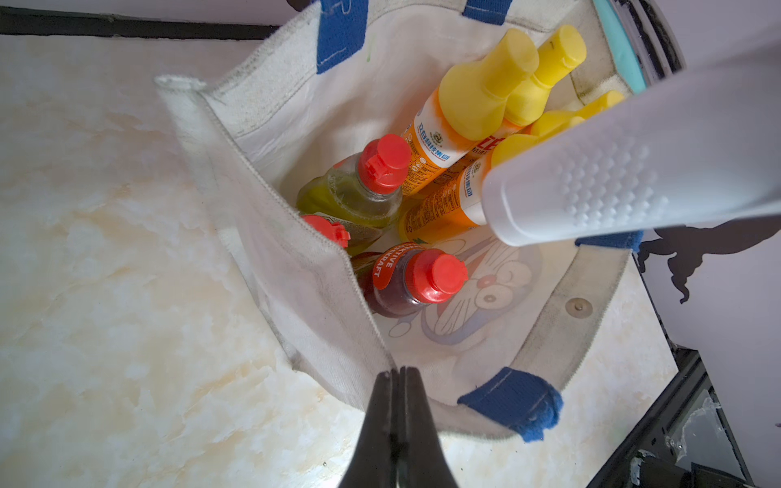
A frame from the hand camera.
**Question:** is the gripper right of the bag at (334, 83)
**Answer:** yes

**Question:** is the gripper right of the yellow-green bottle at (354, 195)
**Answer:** yes

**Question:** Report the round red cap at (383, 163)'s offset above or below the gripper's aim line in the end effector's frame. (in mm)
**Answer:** Move 51 mm up.

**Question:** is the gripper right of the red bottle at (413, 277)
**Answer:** no

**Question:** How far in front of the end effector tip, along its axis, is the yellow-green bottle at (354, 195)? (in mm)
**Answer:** About 112 mm, forward only.

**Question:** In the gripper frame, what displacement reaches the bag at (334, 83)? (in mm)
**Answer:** Move the gripper 35 mm left, 89 mm up and 124 mm forward.

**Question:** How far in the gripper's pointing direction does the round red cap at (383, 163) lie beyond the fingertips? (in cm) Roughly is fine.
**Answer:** 9 cm in the pointing direction.

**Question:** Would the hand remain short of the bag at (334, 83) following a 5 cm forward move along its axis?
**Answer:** yes

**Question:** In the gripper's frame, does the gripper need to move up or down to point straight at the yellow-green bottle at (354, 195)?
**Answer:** You'd move up.

